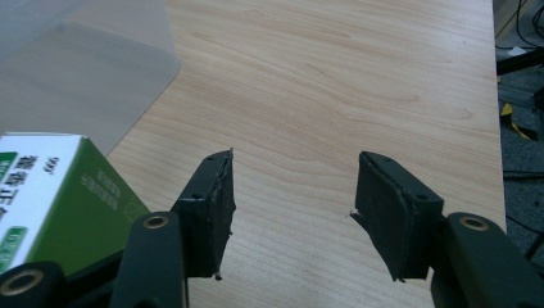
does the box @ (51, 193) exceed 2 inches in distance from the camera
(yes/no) Yes.
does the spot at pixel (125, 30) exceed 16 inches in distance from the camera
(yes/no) No.
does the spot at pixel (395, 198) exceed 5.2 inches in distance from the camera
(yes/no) No.
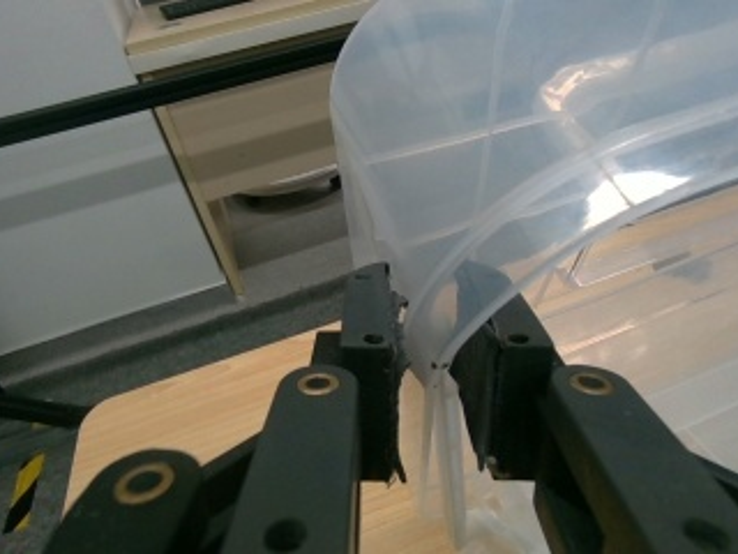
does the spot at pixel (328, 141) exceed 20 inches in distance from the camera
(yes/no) Yes.
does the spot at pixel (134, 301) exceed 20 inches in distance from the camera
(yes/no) Yes.
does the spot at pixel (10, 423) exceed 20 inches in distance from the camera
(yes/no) Yes.
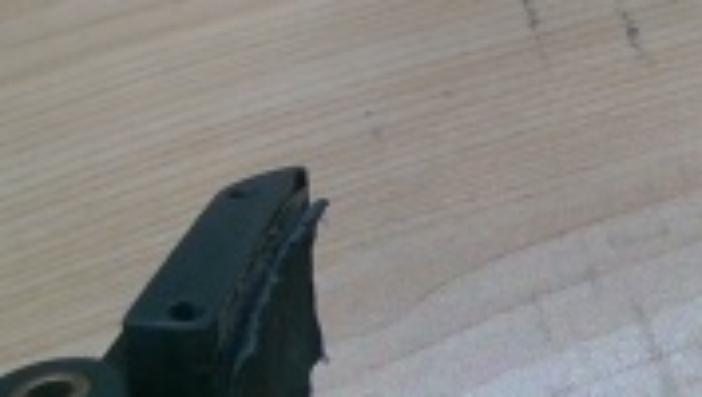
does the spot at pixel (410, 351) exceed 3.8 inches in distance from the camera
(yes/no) Yes.
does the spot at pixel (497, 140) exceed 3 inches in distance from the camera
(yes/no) Yes.
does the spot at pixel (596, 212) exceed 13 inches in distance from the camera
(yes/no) No.
